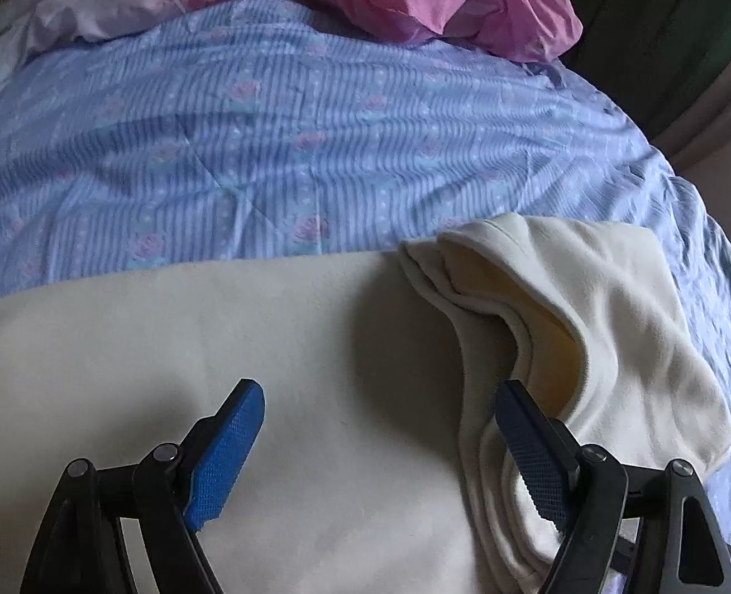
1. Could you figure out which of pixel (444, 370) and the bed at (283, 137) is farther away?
bed at (283, 137)
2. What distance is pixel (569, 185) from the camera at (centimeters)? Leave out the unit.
28.3
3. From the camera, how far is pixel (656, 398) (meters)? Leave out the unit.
0.192
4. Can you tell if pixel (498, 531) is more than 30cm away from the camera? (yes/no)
no
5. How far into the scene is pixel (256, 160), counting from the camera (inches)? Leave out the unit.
8.1
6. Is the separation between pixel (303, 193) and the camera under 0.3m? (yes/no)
yes
